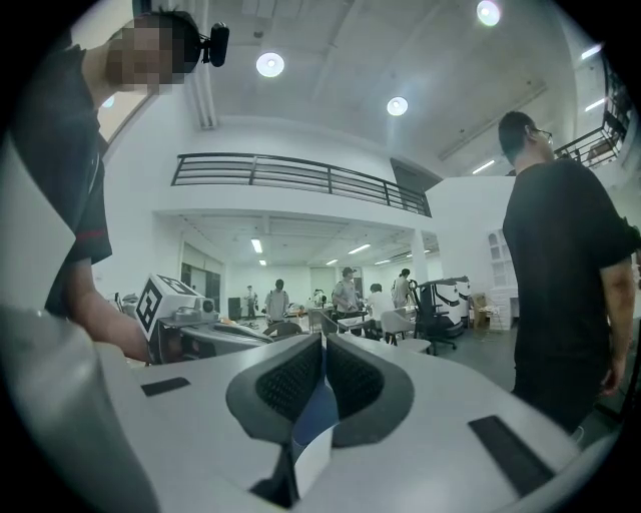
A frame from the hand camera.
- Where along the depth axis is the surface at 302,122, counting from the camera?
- about 3.24 m
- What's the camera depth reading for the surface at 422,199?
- about 4.31 m
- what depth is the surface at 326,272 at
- about 7.32 m
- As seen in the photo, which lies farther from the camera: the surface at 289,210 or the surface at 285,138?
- the surface at 285,138
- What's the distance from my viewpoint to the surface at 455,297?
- about 2.39 m
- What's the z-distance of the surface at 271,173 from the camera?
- about 2.80 m
